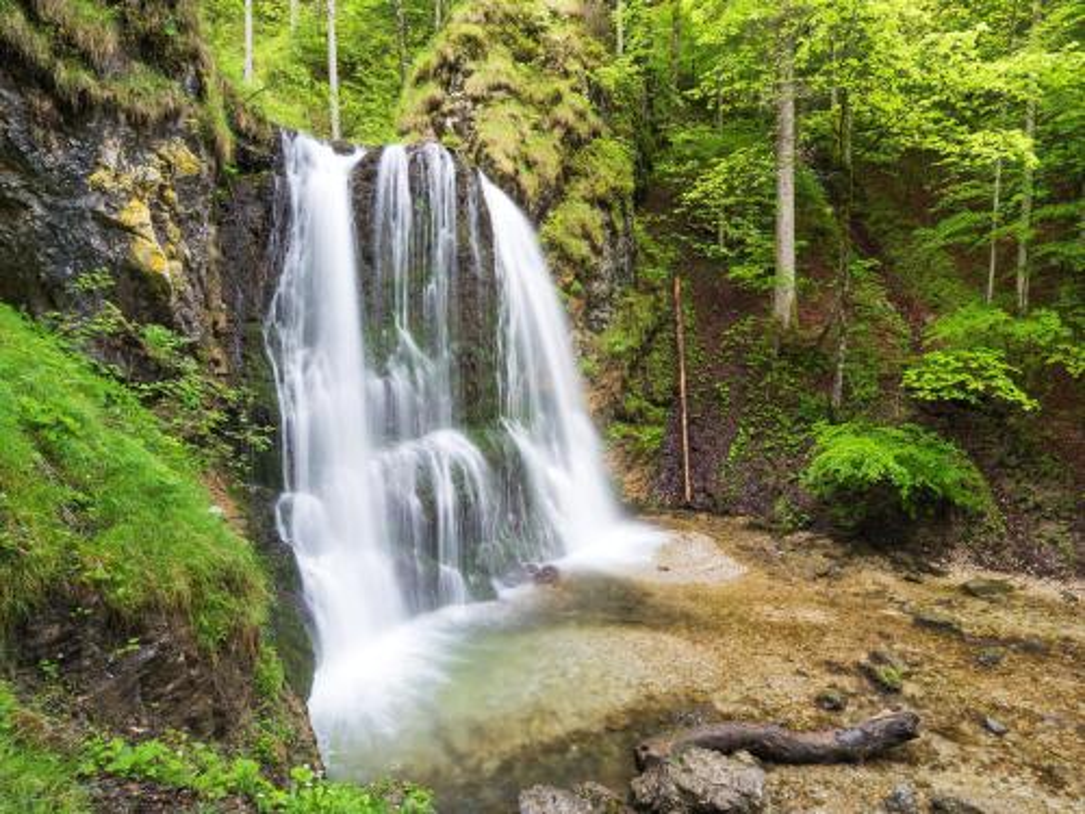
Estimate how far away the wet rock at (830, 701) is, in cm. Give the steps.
Endpoints: (814, 700), (847, 700)
Physical size ~ 31.4 cm
Apparent size = 847 - 814 = 33 px
Focal length ~ 660 px
Depth = focal length * physical size / apparent size = 660 * 31.4 / 33 = 628.0 cm
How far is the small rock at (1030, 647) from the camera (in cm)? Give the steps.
Endpoints: (1014, 643), (1049, 649)
Physical size ~ 39.6 cm
Apparent size = sqrt((1049 - 1014)**2 + (649 - 643)**2) = 36 px
Depth = focal length * physical size / apparent size = 660 * 39.6 / 36 = 726.0 cm
